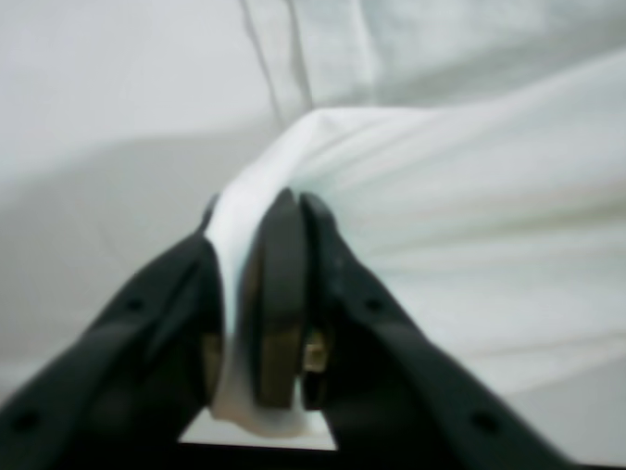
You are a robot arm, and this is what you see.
far object the surface at (521,107) vs the surface at (163,113): The surface at (163,113).
range to the surface at (448,142): 14.9 cm.
depth of the surface at (76,211): 21.8 cm.
distance from the surface at (448,142) to the surface at (76,211): 16.1 cm.
the surface at (262,43) camera distance: 17.2 cm.
